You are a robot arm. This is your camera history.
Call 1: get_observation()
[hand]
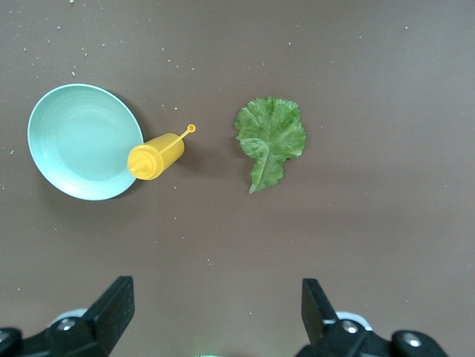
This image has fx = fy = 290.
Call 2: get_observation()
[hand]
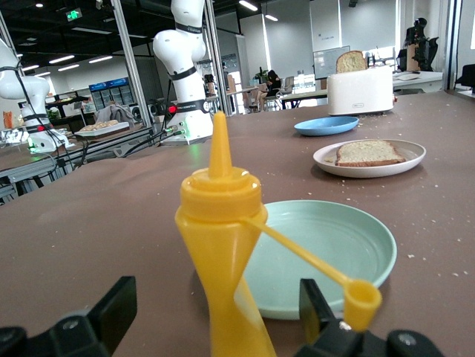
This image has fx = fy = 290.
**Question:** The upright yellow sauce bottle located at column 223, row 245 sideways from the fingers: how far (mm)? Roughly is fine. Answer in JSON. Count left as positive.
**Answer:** {"left_mm": -4}

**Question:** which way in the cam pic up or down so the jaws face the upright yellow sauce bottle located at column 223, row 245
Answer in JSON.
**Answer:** {"result": "up"}

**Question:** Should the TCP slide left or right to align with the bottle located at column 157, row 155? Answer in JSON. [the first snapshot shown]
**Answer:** {"result": "left"}

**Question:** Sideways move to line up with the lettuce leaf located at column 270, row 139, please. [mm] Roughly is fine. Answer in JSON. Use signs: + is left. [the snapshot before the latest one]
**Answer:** {"left_mm": -67}

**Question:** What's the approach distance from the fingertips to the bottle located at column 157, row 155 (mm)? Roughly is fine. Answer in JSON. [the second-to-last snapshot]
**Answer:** {"result_mm": 215}

